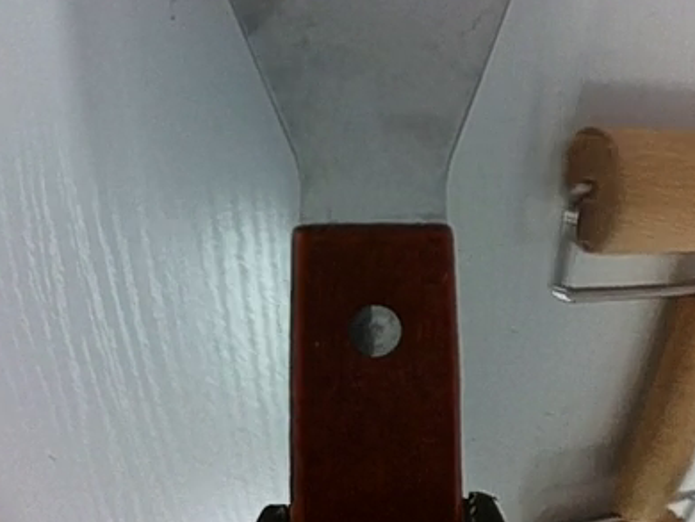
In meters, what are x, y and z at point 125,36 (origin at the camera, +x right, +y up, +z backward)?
(-0.049, 0.049, -0.123)

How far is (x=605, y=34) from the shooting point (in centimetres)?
13.2

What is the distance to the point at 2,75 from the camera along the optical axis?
123mm

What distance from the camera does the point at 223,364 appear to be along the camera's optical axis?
0.164 metres

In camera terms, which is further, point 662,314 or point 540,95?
point 662,314

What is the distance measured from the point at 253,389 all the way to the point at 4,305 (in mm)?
74

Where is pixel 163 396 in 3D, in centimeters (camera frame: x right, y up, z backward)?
(-5.3, -3.9, -16.8)

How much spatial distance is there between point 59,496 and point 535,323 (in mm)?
165

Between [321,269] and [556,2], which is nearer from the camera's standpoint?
[321,269]

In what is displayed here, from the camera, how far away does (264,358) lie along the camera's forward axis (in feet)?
0.540

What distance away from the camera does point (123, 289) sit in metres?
0.151

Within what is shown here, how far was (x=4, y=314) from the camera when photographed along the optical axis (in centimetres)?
15.1

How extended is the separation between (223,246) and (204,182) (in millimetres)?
17

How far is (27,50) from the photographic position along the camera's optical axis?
0.398ft

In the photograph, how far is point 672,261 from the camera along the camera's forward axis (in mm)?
163

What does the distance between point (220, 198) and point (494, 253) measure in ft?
0.234

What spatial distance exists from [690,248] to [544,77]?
0.055 m

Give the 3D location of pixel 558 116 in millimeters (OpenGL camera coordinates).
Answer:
(52, 35, -141)

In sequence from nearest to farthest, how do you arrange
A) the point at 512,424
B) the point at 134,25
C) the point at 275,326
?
the point at 134,25 → the point at 275,326 → the point at 512,424

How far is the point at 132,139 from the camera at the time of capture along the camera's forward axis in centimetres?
13.4

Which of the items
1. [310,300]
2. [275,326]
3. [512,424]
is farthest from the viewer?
[512,424]

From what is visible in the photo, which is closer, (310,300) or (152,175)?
(310,300)

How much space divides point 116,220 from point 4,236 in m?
0.032
